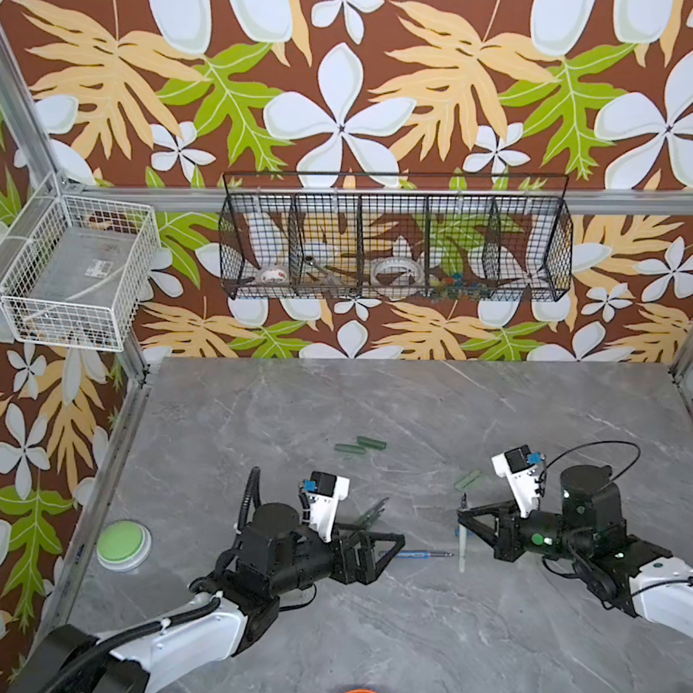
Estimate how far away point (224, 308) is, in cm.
114.9
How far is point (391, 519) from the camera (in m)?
1.001
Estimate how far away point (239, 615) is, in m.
0.619
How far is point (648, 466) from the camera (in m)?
1.076
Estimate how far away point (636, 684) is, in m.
0.831
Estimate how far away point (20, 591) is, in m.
0.869
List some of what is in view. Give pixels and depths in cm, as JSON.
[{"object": "black wire basket", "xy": [298, 239], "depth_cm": 98.5}, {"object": "white wire basket", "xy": [74, 271], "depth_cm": 87.1}, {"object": "green push button", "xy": [122, 545], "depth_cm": 95.7}]
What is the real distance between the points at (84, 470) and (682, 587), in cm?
100.1
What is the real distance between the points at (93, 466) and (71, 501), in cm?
9.6
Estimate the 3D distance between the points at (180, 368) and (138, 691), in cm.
90.1
